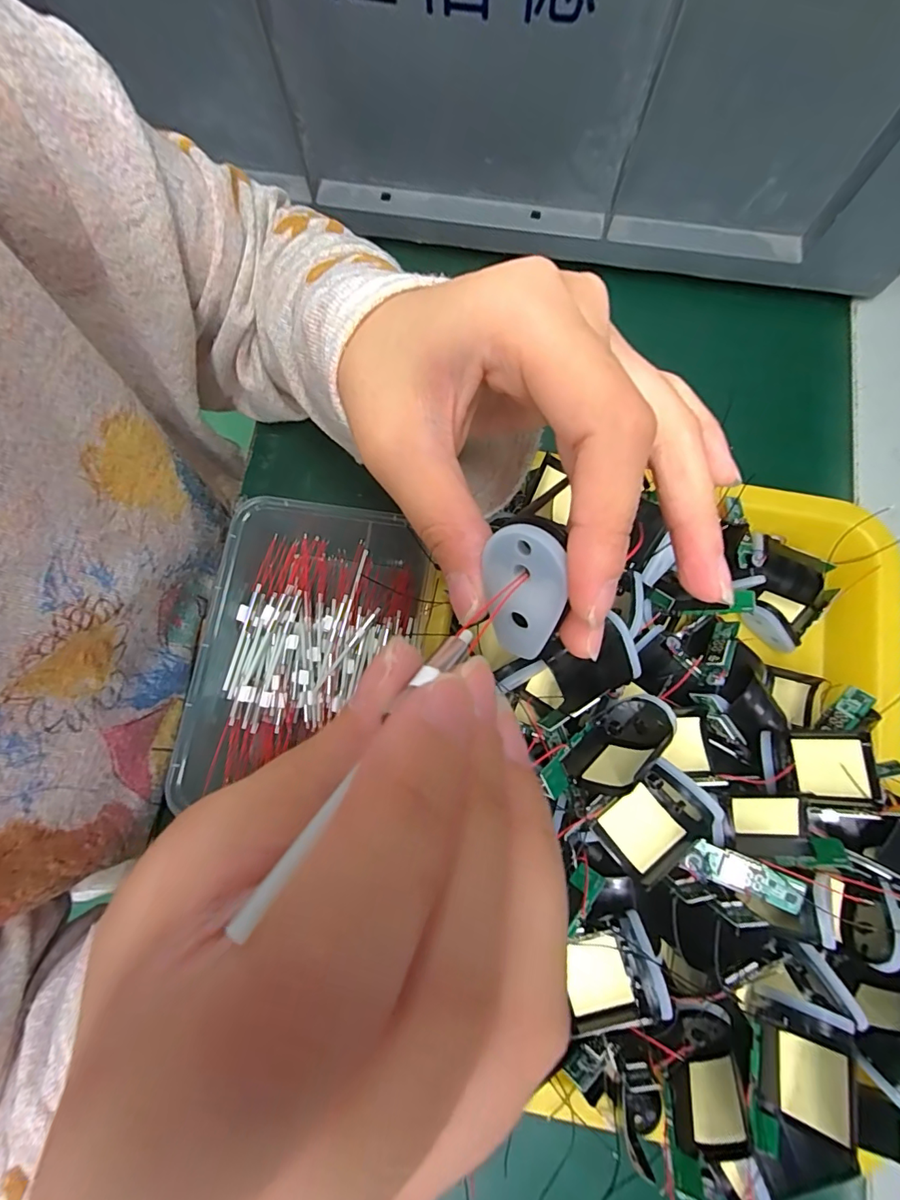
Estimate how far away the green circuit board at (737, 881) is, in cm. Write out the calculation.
Edge pixels: (685, 856), (803, 903)
Physical size ≈ 5.1 cm
Apparent size = √((803 − 685)² + (903 − 856)²) = 127 px
Focal length ≈ 500 px
Distance from the camera = focal length × physical size ÷ apparent size = 500 × 5.1 ÷ 127 = 20.1 cm
